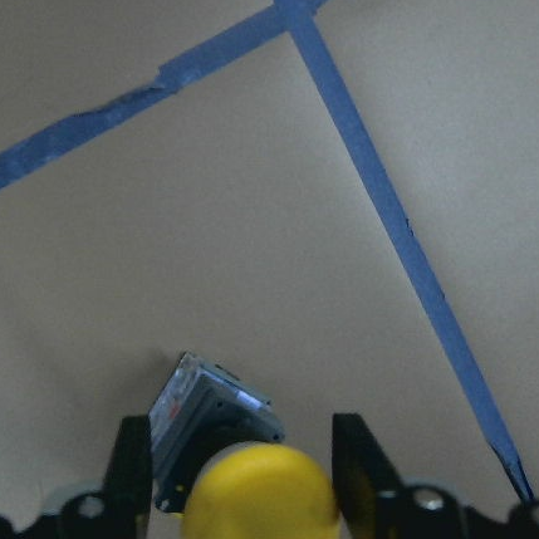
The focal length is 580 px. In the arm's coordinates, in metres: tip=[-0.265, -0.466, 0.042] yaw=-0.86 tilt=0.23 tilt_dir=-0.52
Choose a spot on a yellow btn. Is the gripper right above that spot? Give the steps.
Yellow btn: pixel (260, 496)
Going straight down, the gripper lands at: (240, 447)
Gap right in the picture: about -0.003 m
Gap up in the picture: about 0.000 m
Picture right, in the arm's axes = (cos(yaw), sin(yaw)) = (cos(-0.86), sin(-0.86)) = (0.652, -0.758)
Picture up, in the arm's axes = (-sin(yaw), cos(yaw)) = (0.758, 0.652)
Move = gap right * picture right + gap up * picture up = -0.003 * (0.652, -0.758) + 0.000 * (0.758, 0.652) = (-0.002, 0.002) m
Target = tip + move = (-0.265, -0.466) + (-0.002, 0.002) = (-0.267, -0.464) m
Distance to move = sqrt((-0.002)^2 + 0.002^2) = 0.003 m
Lined up (within 0.02 m)? 0.003 < 0.02, so yes
